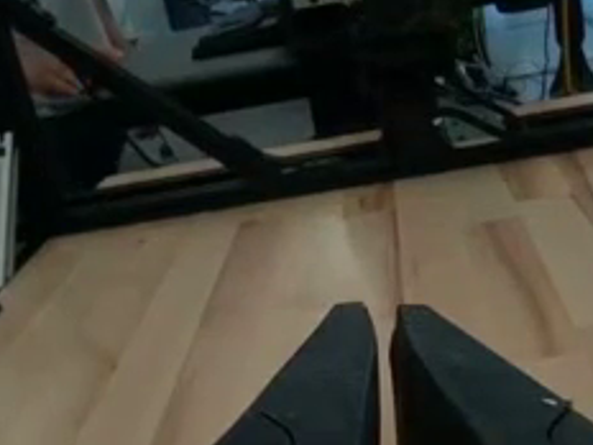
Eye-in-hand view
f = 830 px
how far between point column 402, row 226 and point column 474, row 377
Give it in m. roughly 0.580 meters
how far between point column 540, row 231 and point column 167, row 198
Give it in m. roughly 0.361 meters
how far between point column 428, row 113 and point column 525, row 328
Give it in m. roughly 0.314 meters
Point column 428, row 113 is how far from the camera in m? roughly 0.745 meters
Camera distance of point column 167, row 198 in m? roughly 0.796 meters
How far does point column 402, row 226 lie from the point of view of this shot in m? roughly 0.660 meters
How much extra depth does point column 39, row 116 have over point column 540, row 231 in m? roughly 0.201 meters
